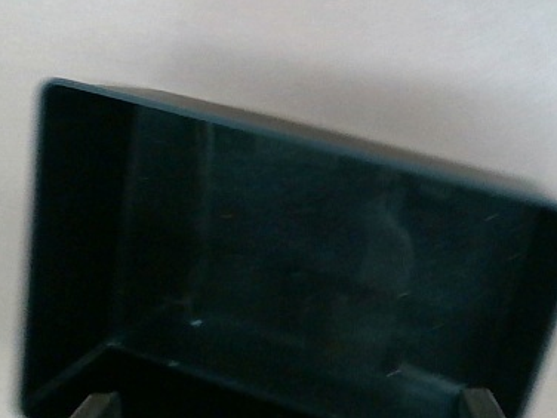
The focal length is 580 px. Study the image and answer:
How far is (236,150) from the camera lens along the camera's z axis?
427mm

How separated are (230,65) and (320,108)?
0.075 m

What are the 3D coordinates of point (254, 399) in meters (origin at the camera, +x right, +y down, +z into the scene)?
(-0.018, 0.151, 0.462)

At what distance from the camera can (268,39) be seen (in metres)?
0.410

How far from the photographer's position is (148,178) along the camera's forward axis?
1.491 feet

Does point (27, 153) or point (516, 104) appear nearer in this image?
point (516, 104)

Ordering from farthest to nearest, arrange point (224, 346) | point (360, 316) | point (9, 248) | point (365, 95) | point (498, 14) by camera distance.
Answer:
point (9, 248)
point (224, 346)
point (360, 316)
point (365, 95)
point (498, 14)

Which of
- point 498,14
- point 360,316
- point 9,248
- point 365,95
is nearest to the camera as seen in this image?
point 498,14

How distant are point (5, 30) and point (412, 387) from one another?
42.8cm

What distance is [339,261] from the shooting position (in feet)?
1.389

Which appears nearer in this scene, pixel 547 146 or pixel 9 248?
pixel 547 146

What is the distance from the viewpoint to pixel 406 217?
400 mm

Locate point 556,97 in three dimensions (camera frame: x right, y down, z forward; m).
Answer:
(0.182, -0.073, 0.358)

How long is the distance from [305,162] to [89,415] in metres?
0.292

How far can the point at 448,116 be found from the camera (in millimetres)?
383

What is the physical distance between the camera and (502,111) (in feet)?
1.218

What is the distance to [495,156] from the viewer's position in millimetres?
379

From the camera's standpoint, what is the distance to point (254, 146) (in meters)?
0.422

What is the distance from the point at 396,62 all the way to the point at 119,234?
254 millimetres

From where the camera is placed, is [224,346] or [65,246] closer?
[65,246]

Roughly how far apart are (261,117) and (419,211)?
0.128 meters

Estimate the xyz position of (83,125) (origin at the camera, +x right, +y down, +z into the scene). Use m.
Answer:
(-0.132, -0.057, 0.400)

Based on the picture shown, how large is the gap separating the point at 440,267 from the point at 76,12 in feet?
1.108
